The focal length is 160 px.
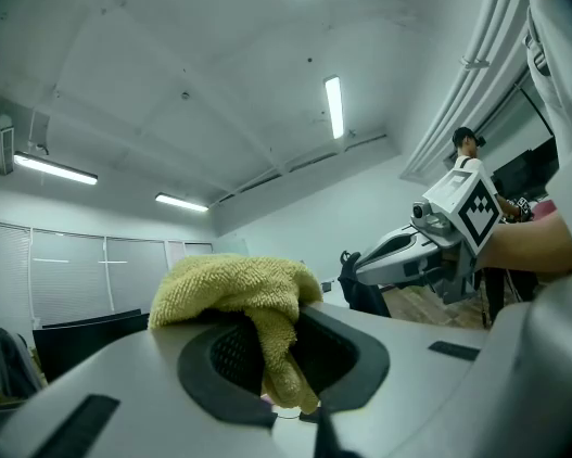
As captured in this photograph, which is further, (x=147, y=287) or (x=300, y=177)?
(x=300, y=177)

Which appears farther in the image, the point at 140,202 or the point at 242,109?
the point at 140,202

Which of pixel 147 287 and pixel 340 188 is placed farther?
pixel 340 188

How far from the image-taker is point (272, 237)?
13.205ft

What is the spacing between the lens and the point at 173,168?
2.77m

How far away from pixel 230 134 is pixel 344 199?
276.6cm

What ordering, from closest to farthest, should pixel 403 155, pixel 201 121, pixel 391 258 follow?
1. pixel 391 258
2. pixel 201 121
3. pixel 403 155

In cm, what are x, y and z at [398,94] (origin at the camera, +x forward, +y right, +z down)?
(224.6, 221.9, -251.7)

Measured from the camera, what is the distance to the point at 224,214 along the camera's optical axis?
15.033 feet

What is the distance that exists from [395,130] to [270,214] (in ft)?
11.88

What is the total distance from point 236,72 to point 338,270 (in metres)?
3.94

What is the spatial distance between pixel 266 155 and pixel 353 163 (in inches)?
83.11

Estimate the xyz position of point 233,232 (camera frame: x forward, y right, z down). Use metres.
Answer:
(4.367, -1.432, 0.111)

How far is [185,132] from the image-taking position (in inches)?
84.36

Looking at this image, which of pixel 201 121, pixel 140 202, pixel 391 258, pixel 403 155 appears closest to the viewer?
pixel 391 258

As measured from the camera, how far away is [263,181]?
4.36m

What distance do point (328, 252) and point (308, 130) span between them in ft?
8.60

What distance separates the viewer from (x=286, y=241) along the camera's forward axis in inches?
154.02

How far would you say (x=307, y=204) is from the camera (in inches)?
153.23

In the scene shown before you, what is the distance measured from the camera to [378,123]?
317.6 cm

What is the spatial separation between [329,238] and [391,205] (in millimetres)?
1574

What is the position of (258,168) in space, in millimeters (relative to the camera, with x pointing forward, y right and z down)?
(3885, -668, -1508)

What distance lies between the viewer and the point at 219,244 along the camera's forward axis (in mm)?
4294
